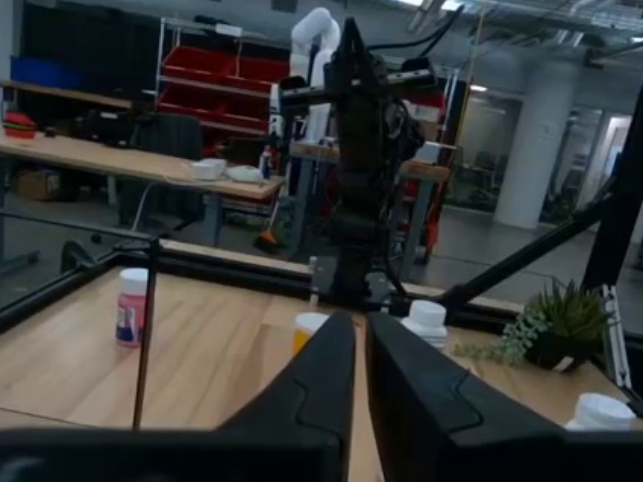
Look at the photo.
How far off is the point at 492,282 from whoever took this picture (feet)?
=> 2.4 feet
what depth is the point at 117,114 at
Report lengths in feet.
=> 9.2 feet
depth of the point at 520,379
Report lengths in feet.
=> 2.0 feet
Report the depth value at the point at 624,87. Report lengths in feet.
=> 16.7 feet
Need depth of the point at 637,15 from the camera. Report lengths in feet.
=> 15.5 feet
